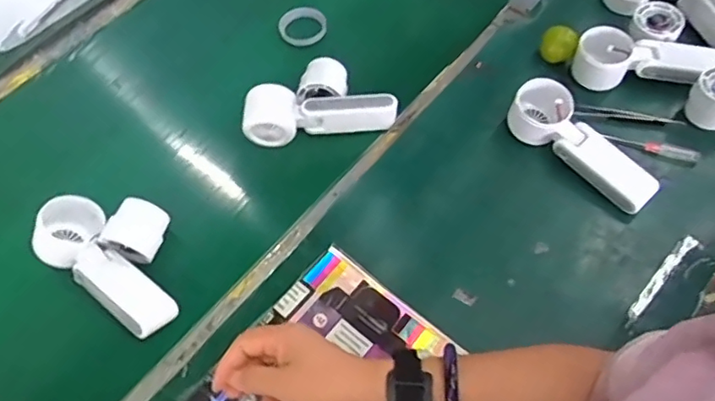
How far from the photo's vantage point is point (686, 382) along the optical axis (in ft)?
0.984

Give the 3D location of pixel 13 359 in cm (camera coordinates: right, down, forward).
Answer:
(-58.5, 27.0, 99.1)

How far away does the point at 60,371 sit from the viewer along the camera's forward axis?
1.028 metres

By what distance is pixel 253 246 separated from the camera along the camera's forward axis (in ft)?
3.989

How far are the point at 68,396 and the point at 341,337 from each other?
0.740 meters

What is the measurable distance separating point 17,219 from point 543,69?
35.58 inches

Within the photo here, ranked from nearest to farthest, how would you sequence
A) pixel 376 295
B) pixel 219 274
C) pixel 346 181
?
1. pixel 376 295
2. pixel 346 181
3. pixel 219 274

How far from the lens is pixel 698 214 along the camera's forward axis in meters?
0.540

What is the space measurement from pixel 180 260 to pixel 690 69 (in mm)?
930

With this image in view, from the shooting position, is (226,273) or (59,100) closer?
(59,100)

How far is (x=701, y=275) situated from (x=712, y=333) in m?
0.233

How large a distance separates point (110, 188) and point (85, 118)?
136mm

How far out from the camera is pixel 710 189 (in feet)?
1.800

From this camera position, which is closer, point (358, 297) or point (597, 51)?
point (358, 297)

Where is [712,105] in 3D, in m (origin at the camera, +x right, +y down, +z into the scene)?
(0.374, -0.100, 0.583)

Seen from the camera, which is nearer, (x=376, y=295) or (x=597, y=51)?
(x=376, y=295)

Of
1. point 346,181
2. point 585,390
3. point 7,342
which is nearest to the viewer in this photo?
point 585,390

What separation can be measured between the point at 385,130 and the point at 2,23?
0.505 metres

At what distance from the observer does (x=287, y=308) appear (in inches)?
21.39

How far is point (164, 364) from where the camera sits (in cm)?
52.2

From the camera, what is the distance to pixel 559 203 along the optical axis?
0.582m

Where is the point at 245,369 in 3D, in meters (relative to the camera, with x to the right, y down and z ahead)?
(-0.090, 0.136, 0.464)

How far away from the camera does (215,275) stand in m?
1.168
